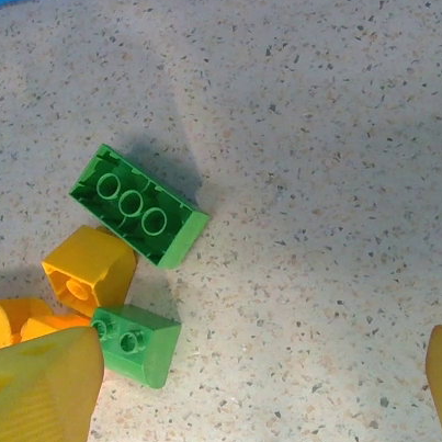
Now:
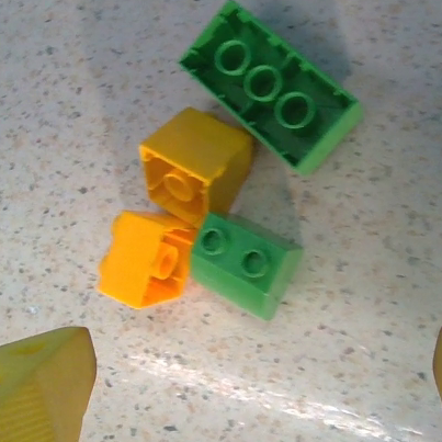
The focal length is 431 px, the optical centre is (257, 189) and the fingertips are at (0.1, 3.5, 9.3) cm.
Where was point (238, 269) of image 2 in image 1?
[119, 349]
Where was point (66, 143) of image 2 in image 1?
out of view
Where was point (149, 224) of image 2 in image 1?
[58, 322]
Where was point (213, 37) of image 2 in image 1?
[94, 172]
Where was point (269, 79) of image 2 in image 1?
[136, 199]
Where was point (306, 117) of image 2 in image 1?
[163, 226]
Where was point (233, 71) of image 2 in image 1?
[110, 196]
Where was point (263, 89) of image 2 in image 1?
[133, 207]
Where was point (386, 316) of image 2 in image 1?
[246, 370]
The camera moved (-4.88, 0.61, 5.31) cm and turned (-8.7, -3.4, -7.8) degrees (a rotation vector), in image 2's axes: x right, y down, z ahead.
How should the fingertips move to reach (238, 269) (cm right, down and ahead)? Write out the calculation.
Match in image 1: (119, 349)
Lens distortion: small
With the camera's turn undone = (119, 349) rotated by (8.7, 3.4, 7.8) degrees = (137, 259)
Shift in x = 137 - 238 = -101 px
Pixels from centre = 137 - 257 = -120 px
Depth = (focal length * move right - pixels from centre * move ahead) / shift = (431 * (-4.88) - (-120) * 5.31) / (-101) = (-2103.28 - (-637.2)) / (-101) = -1466.08 / (-101) = 14.5 cm
Right of the camera = (x - centre x) * depth / focal length = (238 - 257) * 14.5 / 431 = -0.6 cm
Down from the camera = (y - centre y) * depth / focal length = (269 - 189) * 14.5 / 431 = 2.7 cm
From the fingertips = (right, down, depth) - fingertips = (-0.6, 2.7, 14.5) - (0.1, 3.5, 9.3) = (-0.7, -0.8, 5.2) cm
Between the fingers? no
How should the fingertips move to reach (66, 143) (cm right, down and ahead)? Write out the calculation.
Match in image 1: out of view, so can't triangulate
Estimated depth: about 20.5 cm
Right of the camera = (x - centre x) * depth / focal length = (66 - 257) * 20.5 / 431 = -9.1 cm
Down from the camera = (y - centre y) * depth / focal length = (143 - 189) * 20.5 / 431 = -2.2 cm
From the fingertips = (right, down, depth) - fingertips = (-9.1, -2.2, 20.5) - (0.1, 3.5, 9.3) = (-9.2, -5.7, 11.2) cm
Between the fingers? no
